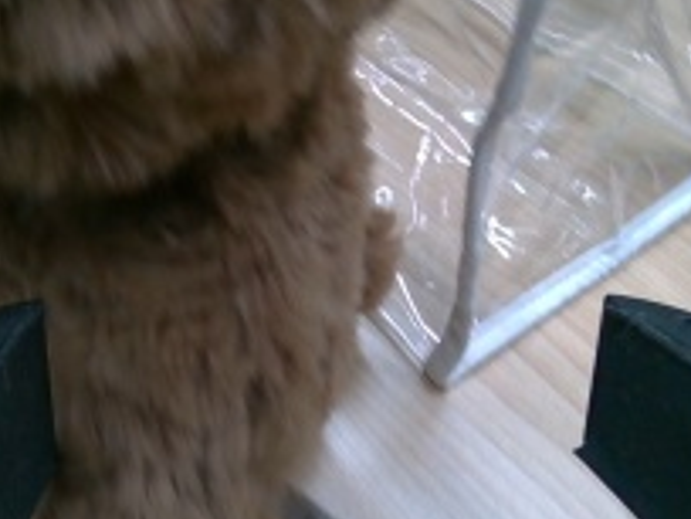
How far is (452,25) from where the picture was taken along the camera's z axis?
0.407 metres

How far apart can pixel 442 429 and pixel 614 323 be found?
15.1cm

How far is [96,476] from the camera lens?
0.381ft

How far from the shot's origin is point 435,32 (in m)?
0.401

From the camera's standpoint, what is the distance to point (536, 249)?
0.289 meters

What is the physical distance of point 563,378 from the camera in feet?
0.829

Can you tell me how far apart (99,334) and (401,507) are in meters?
0.125

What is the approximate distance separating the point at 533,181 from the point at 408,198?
0.173 ft

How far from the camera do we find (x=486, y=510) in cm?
21.7

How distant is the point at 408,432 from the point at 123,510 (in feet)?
0.409

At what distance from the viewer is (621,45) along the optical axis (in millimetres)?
389

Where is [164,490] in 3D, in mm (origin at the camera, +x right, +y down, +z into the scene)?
(-31, 39, 122)

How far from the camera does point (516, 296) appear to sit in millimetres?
272

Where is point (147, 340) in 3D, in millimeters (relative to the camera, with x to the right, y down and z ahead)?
(-33, 14, 120)

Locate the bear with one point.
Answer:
[103,222]
